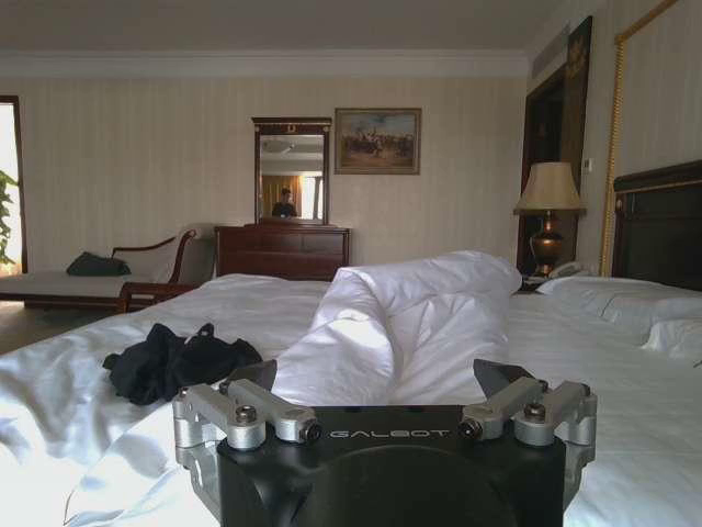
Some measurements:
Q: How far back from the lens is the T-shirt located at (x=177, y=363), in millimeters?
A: around 747 mm
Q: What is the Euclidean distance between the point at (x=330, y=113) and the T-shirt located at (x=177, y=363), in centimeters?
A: around 367.8 cm
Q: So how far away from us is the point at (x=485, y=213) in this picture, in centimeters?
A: around 405.9 cm
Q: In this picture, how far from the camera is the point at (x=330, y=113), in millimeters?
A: around 4045 mm
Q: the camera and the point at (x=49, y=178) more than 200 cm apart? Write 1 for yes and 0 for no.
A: 1
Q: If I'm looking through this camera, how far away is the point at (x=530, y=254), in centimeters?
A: around 392.9 cm
